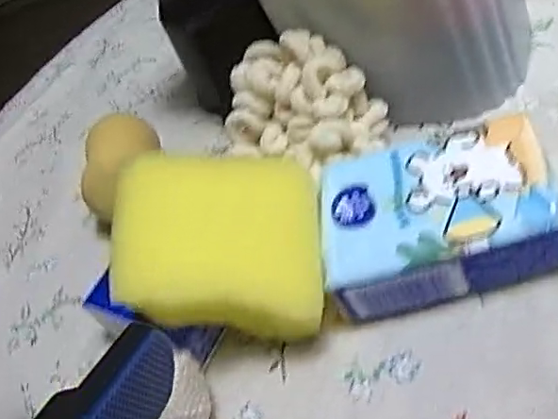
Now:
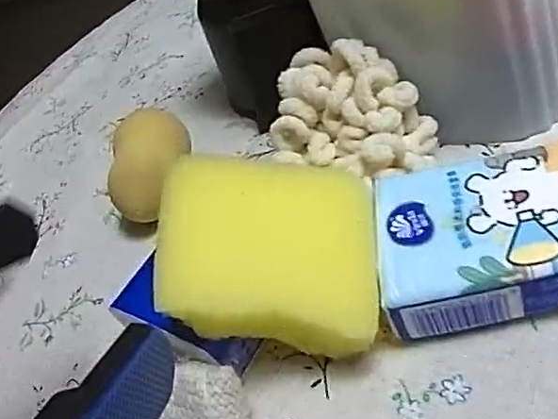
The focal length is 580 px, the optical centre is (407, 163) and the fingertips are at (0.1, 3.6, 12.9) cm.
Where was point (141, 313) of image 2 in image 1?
[107, 309]
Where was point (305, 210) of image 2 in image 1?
[252, 200]
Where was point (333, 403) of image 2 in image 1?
[288, 385]
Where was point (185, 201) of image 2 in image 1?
[137, 200]
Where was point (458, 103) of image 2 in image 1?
[406, 85]
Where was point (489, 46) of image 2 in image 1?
[431, 28]
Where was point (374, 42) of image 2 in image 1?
[321, 32]
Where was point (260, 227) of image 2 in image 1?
[207, 219]
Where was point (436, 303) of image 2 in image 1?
[379, 283]
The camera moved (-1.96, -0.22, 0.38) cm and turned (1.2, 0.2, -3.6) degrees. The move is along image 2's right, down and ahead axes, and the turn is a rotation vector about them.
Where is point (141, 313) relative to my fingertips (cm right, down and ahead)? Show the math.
In image 1: (107, 309)
Lens distortion: too large to triangulate
Depth ≈ 17.5 cm
Right of the camera ≈ -8.9 cm
Down from the camera ≈ 5.0 cm
From the fingertips = (right, down, depth) - fingertips = (-8.9, 5.0, 17.5) - (0.1, 3.6, 12.9) = (-9.0, 1.4, 4.6) cm
Would closing now pinch that exact spot? no
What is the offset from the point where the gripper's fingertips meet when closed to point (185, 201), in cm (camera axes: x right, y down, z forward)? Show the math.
In image 1: (137, 200)
Lens distortion: too large to triangulate
Depth ≈ 15.9 cm
Right of the camera ≈ -6.4 cm
Down from the camera ≈ 1.1 cm
From the fingertips = (right, down, depth) - fingertips = (-6.4, 1.1, 15.9) - (0.1, 3.6, 12.9) = (-6.5, -2.5, 3.0) cm
Would closing now pinch that exact spot? no
